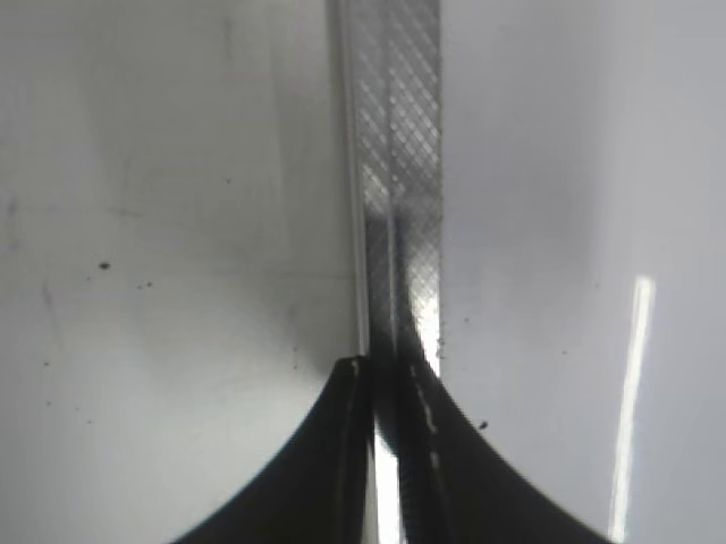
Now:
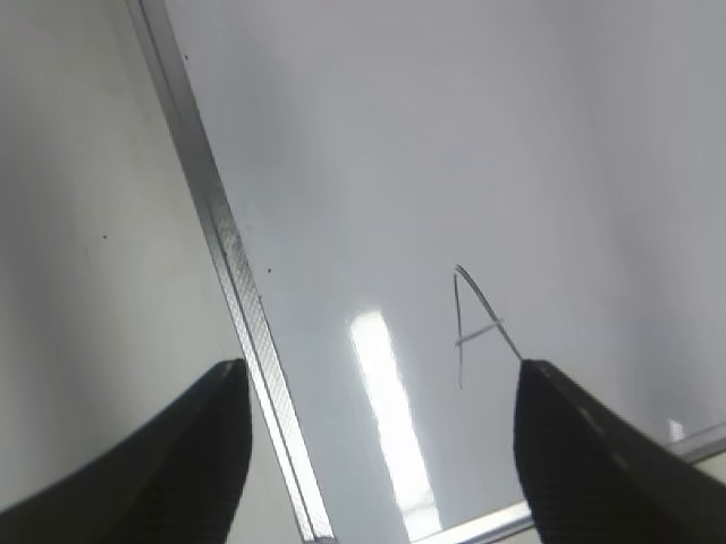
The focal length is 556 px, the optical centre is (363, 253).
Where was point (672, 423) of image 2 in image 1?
out of view
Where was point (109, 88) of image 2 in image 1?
out of view
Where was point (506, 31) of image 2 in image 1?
out of view
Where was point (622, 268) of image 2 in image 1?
out of view
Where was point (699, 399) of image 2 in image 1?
out of view
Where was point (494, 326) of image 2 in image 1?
out of view
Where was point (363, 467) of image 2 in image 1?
out of view
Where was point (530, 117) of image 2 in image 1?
out of view
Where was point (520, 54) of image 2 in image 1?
out of view
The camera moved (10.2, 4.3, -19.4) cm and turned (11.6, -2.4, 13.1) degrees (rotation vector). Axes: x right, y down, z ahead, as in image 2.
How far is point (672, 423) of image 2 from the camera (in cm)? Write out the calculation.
Match in image 1: out of view, so can't triangulate
Depth by eye ≈ 37.3 cm
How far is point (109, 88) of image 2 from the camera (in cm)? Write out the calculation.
Match in image 1: out of view, so can't triangulate
Depth by eye ≈ 29.9 cm
